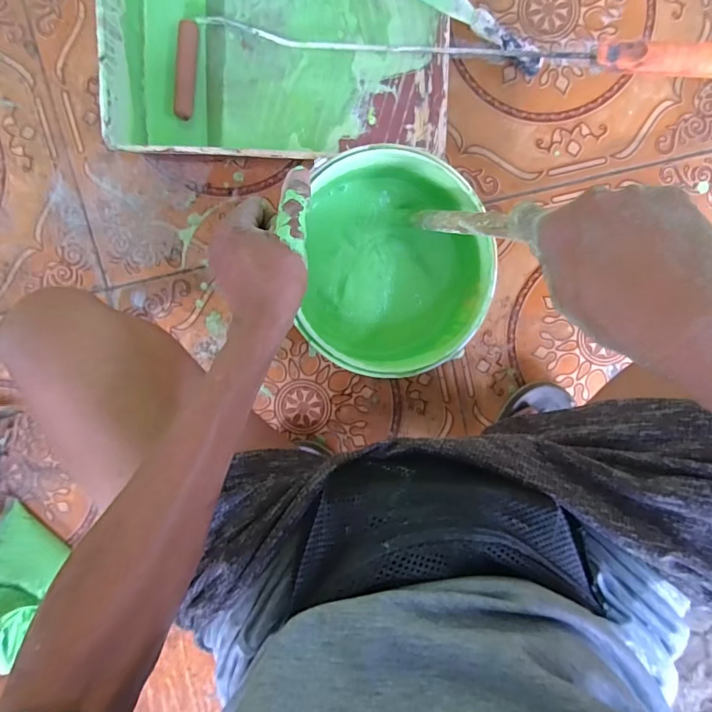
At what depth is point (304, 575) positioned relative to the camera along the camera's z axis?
333 millimetres

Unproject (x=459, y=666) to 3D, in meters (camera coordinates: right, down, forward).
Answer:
(0.055, 0.159, 0.235)

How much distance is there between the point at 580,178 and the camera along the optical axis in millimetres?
518

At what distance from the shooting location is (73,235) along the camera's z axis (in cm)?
58.0

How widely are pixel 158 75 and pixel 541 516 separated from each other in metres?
0.610

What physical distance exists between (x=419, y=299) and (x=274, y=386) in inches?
9.47

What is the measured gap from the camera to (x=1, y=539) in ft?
2.075

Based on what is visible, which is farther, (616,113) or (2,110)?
(2,110)

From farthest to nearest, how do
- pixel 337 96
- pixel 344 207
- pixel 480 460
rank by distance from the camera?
pixel 337 96 → pixel 344 207 → pixel 480 460

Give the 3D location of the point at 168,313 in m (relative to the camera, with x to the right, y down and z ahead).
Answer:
(-0.233, -0.057, 0.587)

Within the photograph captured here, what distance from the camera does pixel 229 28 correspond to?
0.508 meters

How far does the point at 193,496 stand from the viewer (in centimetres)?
28.4

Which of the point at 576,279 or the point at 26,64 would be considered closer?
the point at 576,279

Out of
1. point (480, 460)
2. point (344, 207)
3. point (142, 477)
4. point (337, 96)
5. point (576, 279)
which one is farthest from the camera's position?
point (337, 96)

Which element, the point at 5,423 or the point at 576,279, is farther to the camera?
the point at 5,423

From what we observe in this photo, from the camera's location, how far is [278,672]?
0.800 feet

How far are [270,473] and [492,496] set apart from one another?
0.188 meters

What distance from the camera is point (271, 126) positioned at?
20.23 inches

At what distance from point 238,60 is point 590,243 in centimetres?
48.9

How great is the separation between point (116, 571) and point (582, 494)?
12.01 inches

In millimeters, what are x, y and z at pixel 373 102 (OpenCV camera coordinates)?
(22, -291, 493)

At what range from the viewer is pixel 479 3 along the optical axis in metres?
0.498

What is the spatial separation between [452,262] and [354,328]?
120 mm
